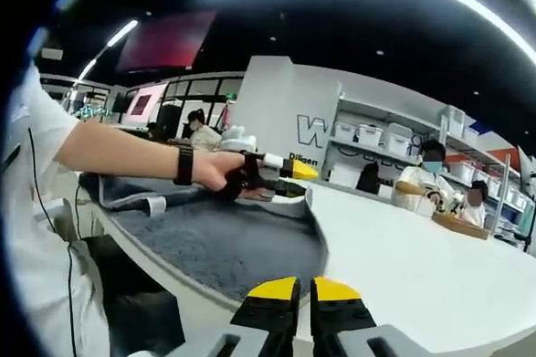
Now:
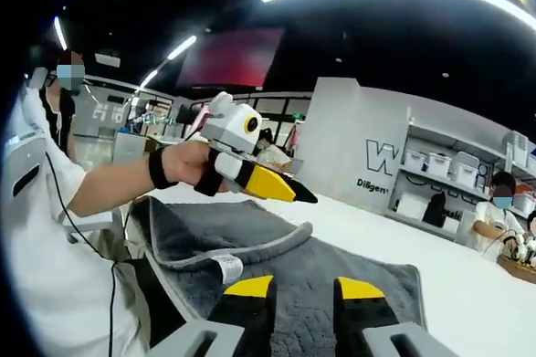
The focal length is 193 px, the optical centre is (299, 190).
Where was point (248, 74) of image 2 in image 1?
[180, 55]
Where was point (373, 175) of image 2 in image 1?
[305, 149]
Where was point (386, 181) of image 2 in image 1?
[317, 153]
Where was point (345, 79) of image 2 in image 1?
[278, 58]
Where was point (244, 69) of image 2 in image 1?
[176, 51]
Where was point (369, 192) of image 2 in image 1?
[302, 164]
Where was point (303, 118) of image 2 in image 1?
[235, 98]
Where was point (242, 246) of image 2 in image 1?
[168, 194]
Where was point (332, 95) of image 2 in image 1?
[265, 73]
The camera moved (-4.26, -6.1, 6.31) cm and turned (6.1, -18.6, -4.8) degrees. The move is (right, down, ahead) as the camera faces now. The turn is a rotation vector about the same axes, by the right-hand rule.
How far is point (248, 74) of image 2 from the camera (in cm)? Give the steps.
Same point in image 1: (180, 55)
Lens distortion: too large to triangulate
Depth ≈ 71.5 cm
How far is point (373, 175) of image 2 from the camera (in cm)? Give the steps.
Same point in image 1: (305, 149)
Lens distortion: small
Without the rotation = (305, 149) rotated by (-6.1, 18.6, 4.8) degrees = (373, 172)
Disparity in y = 172 - 175 = -3 px, too small to triangulate
Depth ≈ 275.6 cm
